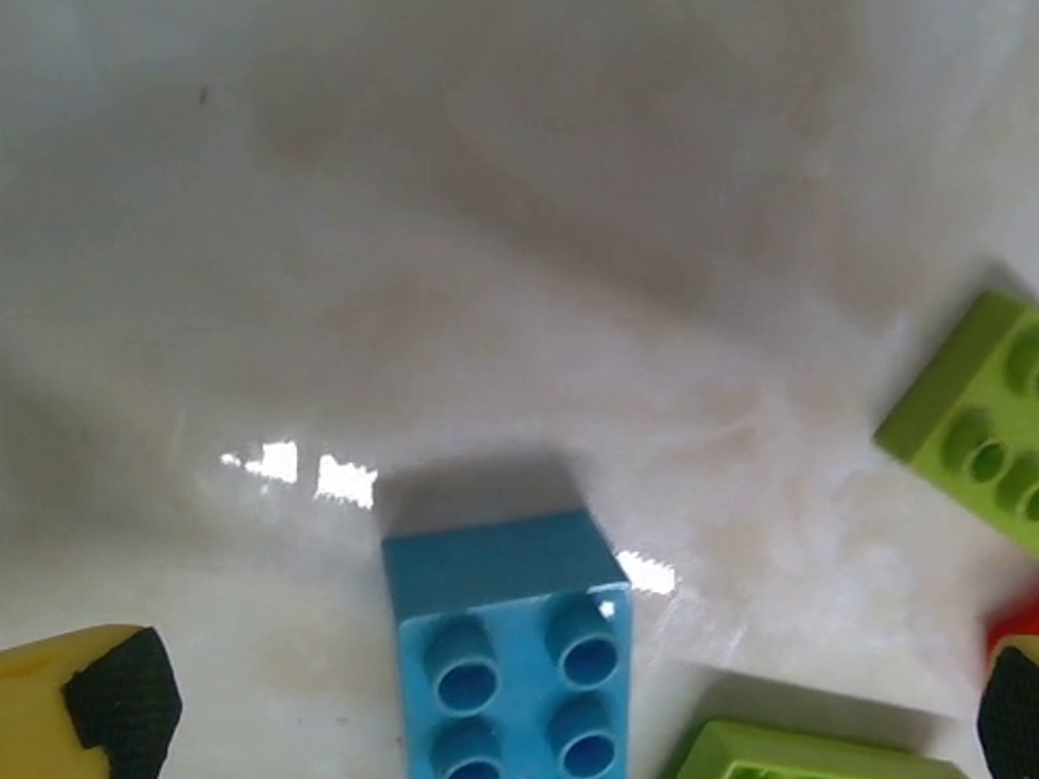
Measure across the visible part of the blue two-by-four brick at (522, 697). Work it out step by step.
Actual size ≈ 3.1 cm
Edge pixels: (406, 711), (628, 686)
Size in the image = √((628 - 406)² + (711 - 686)²) = 223 px
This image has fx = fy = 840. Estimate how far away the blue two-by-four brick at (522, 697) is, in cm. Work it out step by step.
Distance = focal length × actual size / size in the image = 840 × 3.1 / 223 = 11.7 cm
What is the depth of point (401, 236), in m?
0.105
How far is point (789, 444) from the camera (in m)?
0.134
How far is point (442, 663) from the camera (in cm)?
10.2
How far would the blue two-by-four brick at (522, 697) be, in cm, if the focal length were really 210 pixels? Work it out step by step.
Distance = focal length × actual size / size in the image = 210 × 3.1 / 223 = 2.9 cm
